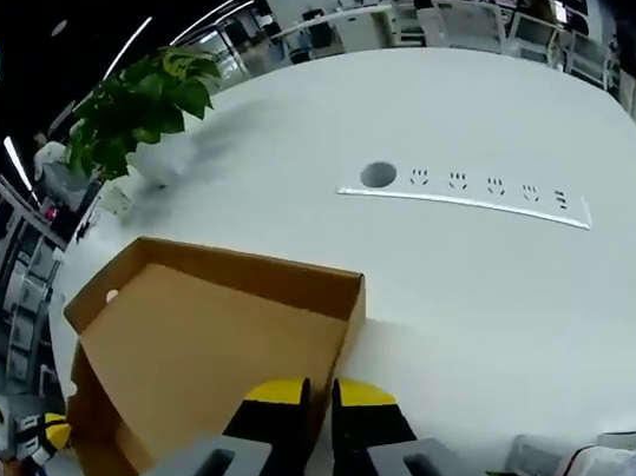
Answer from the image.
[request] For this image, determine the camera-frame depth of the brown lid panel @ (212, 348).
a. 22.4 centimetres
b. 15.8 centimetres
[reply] b. 15.8 centimetres
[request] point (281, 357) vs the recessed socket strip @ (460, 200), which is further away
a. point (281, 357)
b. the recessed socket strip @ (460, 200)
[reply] b. the recessed socket strip @ (460, 200)
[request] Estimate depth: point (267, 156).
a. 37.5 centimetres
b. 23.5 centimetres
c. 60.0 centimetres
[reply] a. 37.5 centimetres
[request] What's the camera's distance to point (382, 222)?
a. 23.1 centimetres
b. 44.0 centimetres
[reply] a. 23.1 centimetres
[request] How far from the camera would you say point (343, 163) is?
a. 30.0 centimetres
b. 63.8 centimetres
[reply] a. 30.0 centimetres
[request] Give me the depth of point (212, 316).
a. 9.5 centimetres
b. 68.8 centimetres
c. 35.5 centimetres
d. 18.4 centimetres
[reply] d. 18.4 centimetres
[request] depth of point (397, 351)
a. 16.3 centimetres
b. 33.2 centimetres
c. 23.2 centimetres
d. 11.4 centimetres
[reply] a. 16.3 centimetres
